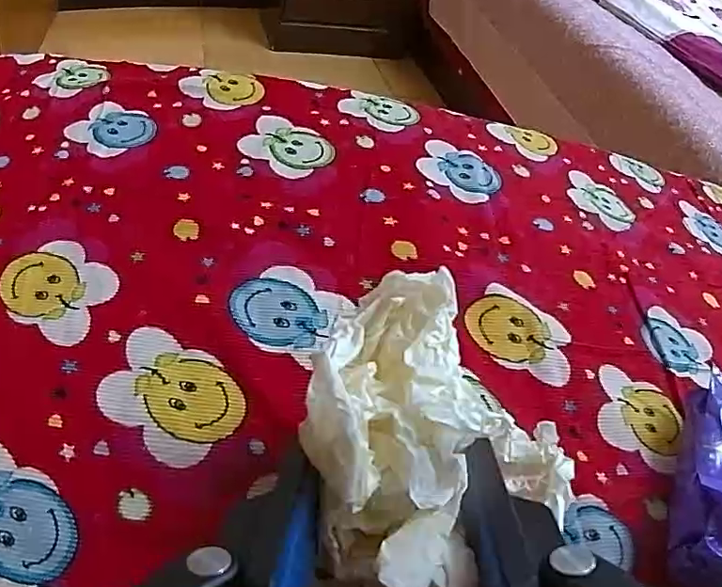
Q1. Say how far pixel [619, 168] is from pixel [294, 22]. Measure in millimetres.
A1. Approximately 1398mm

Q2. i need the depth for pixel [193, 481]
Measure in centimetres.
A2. Approximately 12.7cm

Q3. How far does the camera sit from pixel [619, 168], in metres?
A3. Approximately 0.283m

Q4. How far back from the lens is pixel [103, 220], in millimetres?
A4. Approximately 178mm

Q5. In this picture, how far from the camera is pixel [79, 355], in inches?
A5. Approximately 5.6in

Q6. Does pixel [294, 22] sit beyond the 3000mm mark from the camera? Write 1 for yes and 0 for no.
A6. 0

